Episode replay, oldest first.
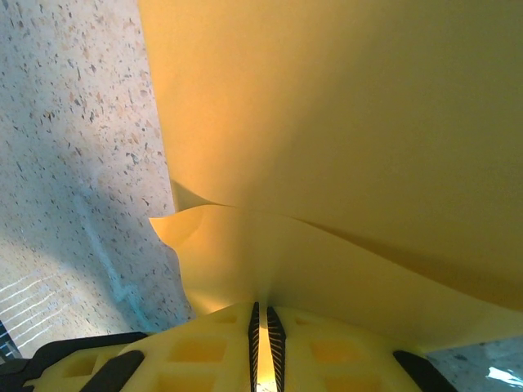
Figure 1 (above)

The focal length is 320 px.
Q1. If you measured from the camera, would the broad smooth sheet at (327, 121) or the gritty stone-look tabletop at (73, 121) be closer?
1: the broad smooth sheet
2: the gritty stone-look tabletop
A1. 1

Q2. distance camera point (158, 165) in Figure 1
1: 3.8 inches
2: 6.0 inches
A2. 1

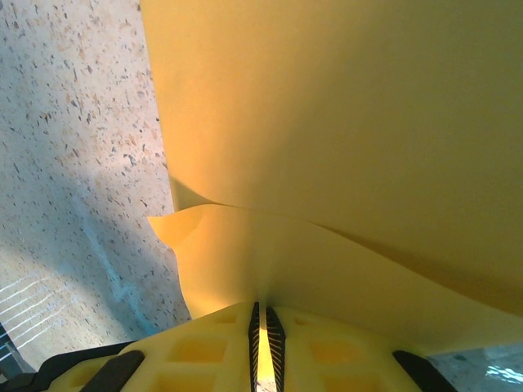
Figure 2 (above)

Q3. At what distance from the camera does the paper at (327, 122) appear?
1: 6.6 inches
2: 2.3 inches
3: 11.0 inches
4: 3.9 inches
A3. 2

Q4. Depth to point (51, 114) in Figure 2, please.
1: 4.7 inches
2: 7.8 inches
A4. 1

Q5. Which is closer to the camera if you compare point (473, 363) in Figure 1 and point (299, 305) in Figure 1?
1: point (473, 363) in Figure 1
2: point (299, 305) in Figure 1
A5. 1

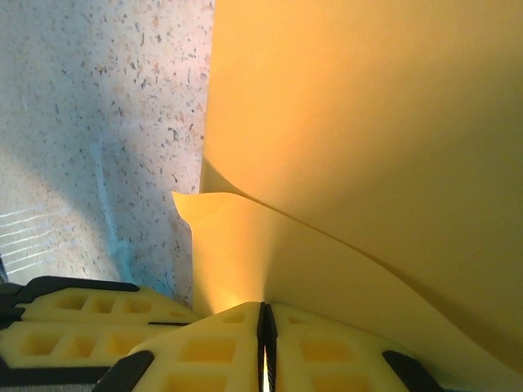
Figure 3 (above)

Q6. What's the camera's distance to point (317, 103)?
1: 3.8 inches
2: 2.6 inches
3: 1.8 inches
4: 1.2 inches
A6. 2

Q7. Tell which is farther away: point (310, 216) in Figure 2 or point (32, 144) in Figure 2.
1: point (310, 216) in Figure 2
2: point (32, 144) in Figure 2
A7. 2

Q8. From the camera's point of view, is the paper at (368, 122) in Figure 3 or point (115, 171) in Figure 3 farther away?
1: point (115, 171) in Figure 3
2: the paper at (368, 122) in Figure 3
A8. 1

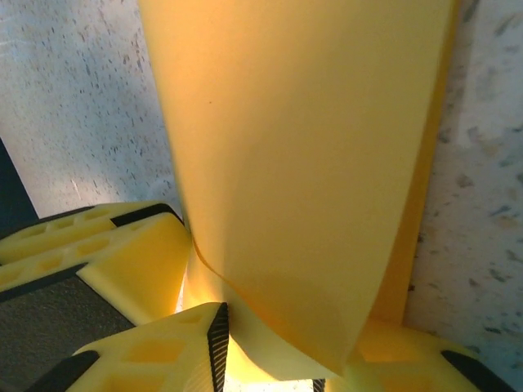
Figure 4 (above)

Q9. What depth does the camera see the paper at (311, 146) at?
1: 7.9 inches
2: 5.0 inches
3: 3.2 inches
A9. 3

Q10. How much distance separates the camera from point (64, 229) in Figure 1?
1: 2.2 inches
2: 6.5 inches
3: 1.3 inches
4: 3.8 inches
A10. 2

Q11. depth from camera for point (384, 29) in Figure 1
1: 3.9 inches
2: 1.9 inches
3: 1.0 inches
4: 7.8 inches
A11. 2

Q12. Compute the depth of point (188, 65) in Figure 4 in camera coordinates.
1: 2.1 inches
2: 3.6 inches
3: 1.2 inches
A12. 2

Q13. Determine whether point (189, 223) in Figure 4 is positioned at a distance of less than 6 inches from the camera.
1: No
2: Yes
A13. 2

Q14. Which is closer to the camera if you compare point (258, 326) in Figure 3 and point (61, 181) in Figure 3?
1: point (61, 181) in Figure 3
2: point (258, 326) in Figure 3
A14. 2

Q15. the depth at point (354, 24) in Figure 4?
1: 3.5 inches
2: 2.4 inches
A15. 2

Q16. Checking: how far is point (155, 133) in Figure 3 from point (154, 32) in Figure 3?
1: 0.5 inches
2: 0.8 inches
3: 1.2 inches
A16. 3

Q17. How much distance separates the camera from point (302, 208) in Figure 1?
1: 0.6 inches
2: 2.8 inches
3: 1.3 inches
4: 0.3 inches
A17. 2

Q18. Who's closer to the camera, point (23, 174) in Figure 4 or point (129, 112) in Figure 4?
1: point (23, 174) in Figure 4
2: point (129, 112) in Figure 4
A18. 2

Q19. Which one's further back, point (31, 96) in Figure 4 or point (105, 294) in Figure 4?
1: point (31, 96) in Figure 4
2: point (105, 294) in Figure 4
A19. 1

